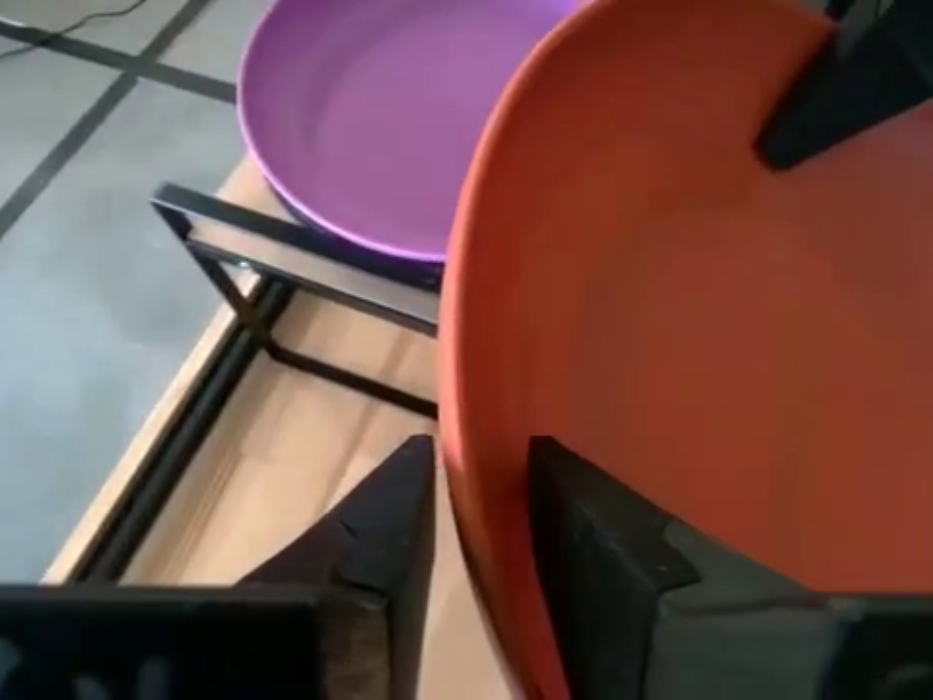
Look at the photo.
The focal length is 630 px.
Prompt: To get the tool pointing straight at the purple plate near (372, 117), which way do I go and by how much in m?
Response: left: 0.04 / up: 0.06

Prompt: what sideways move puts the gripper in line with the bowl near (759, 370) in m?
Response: right: 0.07

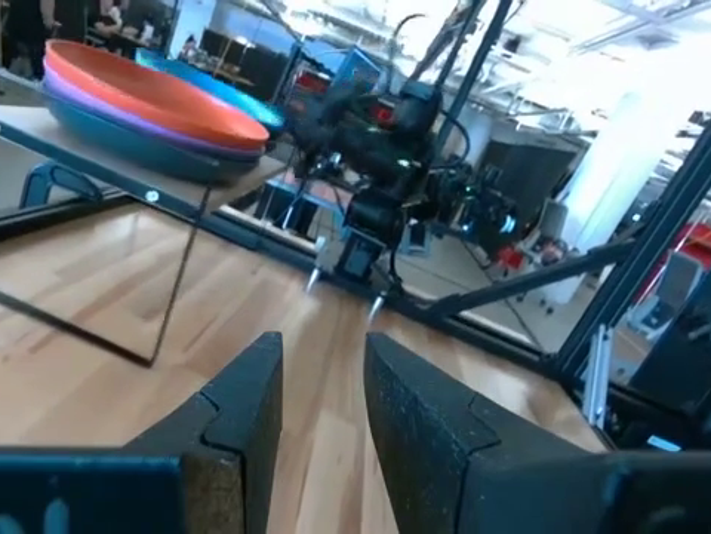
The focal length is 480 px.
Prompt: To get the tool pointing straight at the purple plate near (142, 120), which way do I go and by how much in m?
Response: left: 0.11 / up: 0.04

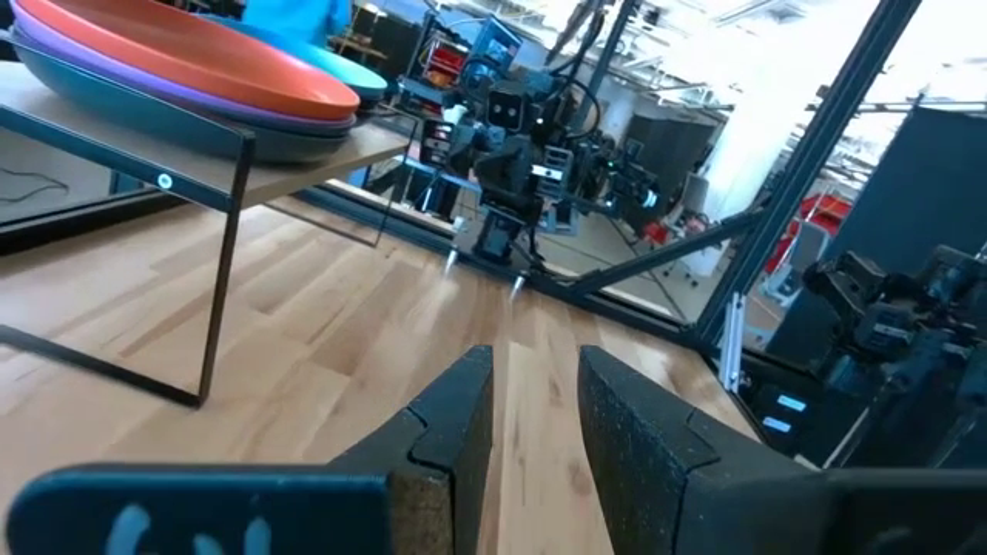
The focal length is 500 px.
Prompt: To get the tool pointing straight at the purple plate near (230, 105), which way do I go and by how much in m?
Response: left: 0.17 / up: 0.05

